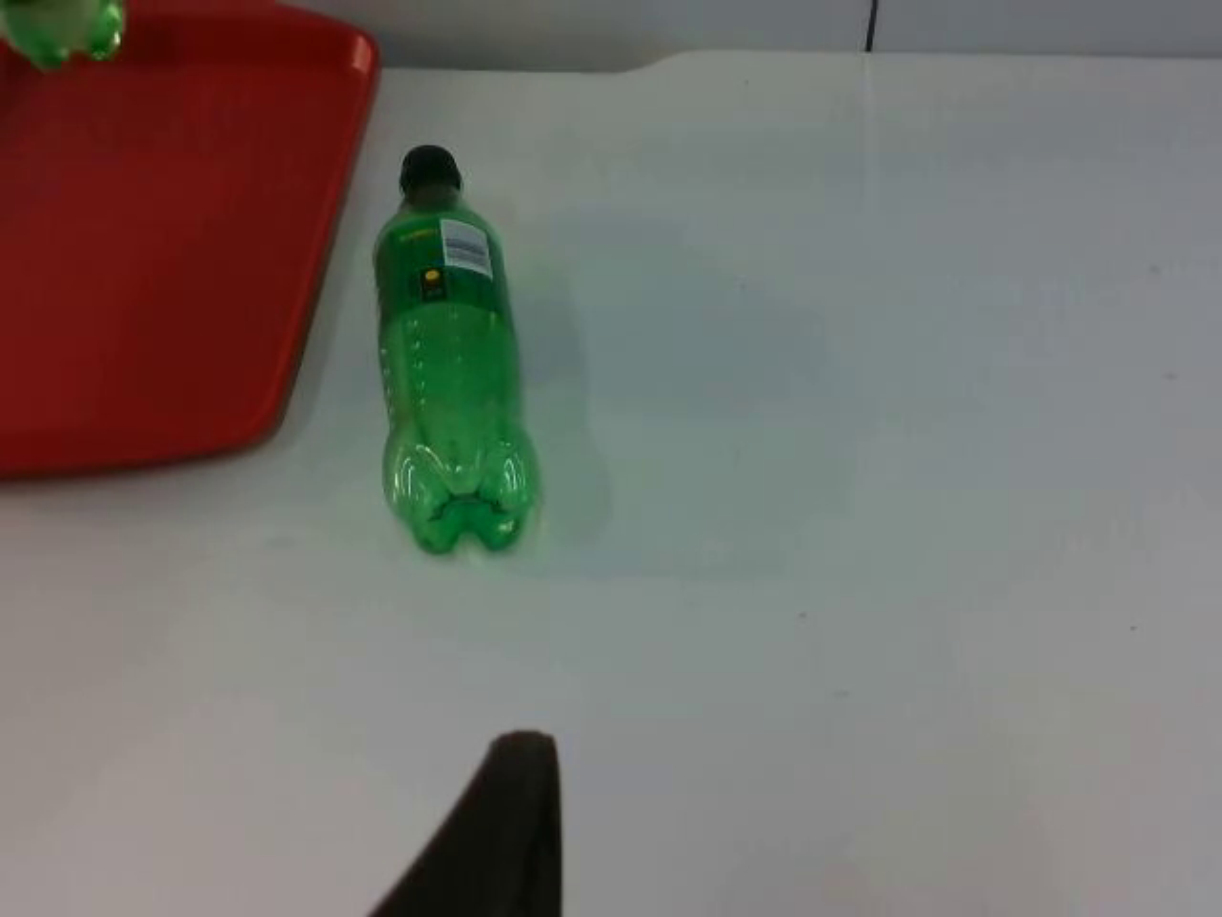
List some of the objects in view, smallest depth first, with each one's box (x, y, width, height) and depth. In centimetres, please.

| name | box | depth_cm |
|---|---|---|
| green plastic bottle | [374, 147, 164, 405] | 46.7 |
| red tray | [0, 0, 378, 476] | 63.4 |

